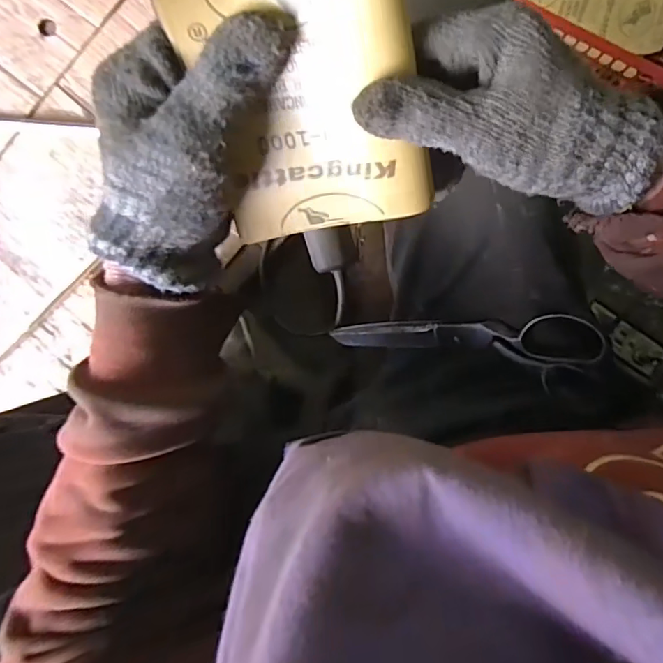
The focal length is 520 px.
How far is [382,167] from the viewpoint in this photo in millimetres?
261

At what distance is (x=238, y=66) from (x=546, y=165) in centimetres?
14.8

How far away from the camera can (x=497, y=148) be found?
0.722 feet

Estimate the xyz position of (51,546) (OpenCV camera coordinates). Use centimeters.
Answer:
(-13.4, 9.9, 30.9)

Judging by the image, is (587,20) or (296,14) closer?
(296,14)

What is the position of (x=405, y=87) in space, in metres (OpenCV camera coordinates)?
(0.035, -0.114, 0.218)

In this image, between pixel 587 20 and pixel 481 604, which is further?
pixel 587 20

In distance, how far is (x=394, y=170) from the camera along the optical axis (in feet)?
0.859

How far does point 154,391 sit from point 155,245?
0.243 feet

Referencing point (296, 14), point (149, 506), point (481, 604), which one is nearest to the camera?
point (481, 604)

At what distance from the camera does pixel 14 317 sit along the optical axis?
732 millimetres

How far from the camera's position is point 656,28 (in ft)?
1.712

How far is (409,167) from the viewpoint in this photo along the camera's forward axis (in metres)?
0.260

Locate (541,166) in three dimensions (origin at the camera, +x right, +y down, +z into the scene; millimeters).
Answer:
(100, -79, 222)

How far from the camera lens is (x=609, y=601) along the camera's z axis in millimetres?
107

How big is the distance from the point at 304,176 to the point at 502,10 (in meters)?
0.130

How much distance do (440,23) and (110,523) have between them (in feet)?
0.959

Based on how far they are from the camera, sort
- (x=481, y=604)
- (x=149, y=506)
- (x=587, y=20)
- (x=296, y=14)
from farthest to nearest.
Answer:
(x=587, y=20), (x=149, y=506), (x=296, y=14), (x=481, y=604)

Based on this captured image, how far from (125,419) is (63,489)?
2.25 inches

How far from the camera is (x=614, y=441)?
0.886 feet

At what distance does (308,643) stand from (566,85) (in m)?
0.222

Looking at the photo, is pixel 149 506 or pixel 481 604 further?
pixel 149 506

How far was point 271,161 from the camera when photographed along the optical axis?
0.269 meters
